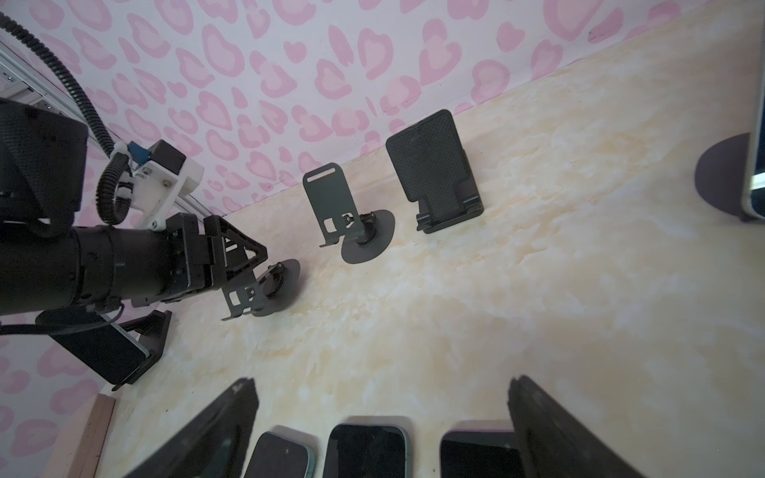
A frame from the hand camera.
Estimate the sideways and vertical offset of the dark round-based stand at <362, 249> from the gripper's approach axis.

1.9 cm left, 8.0 cm down

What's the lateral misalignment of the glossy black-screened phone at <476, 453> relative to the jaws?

6.1 cm right

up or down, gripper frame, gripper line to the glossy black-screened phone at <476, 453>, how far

9.8 cm down

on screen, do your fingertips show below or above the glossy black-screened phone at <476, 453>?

Above

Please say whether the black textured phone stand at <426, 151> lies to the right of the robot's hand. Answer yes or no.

Yes

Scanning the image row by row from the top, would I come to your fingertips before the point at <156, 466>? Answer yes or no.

Yes

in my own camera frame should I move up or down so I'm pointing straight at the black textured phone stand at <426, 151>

Up

